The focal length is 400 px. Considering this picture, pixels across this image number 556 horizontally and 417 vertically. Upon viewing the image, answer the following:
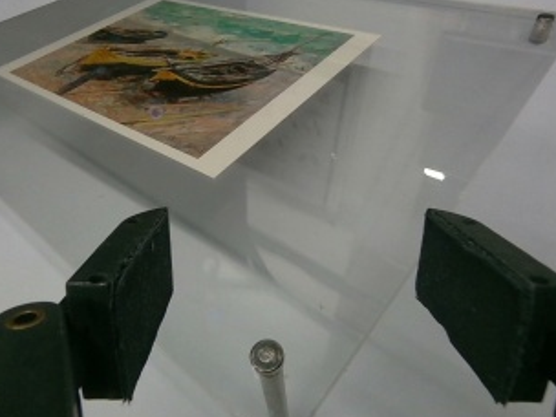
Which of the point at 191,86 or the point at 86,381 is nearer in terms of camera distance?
the point at 86,381

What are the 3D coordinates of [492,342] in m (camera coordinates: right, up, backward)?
(0.040, -0.025, -0.076)

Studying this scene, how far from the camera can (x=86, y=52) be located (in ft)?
0.740

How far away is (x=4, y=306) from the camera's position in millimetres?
197

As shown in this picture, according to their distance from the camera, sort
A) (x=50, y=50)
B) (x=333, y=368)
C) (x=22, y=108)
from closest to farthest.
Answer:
(x=333, y=368) < (x=50, y=50) < (x=22, y=108)

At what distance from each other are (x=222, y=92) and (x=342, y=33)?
79 mm

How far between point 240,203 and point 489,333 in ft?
0.448

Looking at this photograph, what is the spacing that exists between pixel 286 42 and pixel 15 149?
0.203 m

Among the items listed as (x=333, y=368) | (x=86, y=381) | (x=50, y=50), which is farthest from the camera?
(x=50, y=50)

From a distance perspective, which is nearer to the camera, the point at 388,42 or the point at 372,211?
the point at 372,211

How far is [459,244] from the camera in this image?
85 mm

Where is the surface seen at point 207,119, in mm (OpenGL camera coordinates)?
(-29, 37, -164)

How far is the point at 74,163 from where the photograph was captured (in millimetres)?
245

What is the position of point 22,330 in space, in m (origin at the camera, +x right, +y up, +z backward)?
(-0.039, -0.019, -0.059)

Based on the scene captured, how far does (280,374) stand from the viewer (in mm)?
91

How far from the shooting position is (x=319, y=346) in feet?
0.501

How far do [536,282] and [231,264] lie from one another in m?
0.130

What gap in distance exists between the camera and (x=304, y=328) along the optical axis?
15.7cm

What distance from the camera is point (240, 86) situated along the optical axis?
181 millimetres

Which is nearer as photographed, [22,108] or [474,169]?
[474,169]

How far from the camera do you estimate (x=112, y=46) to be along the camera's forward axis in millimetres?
228

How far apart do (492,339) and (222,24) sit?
22.2 centimetres

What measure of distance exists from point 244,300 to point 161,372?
0.144 feet
